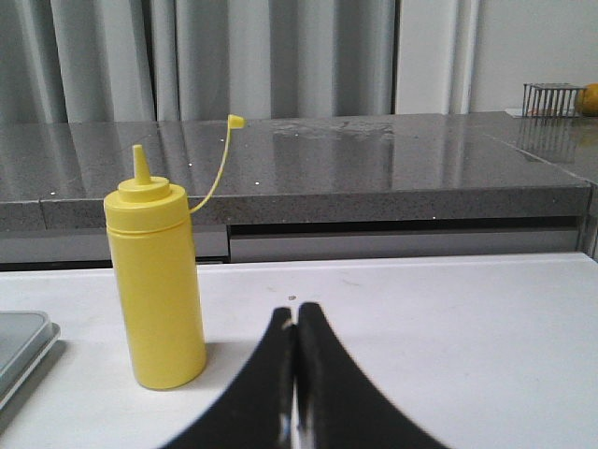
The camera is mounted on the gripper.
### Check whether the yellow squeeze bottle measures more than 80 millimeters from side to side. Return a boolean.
False

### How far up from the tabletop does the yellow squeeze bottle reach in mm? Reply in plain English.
As it sits, the yellow squeeze bottle is 177 millimeters tall.

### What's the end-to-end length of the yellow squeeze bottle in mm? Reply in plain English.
The true length of the yellow squeeze bottle, not its pixel size, is 197 millimeters.

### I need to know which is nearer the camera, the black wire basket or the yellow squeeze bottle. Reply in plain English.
Comparing the black wire basket and the yellow squeeze bottle, the smaller distance from the camera belongs to the yellow squeeze bottle.

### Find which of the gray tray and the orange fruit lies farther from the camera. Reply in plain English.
Between the gray tray and the orange fruit, the one lying at greater depth is the orange fruit.

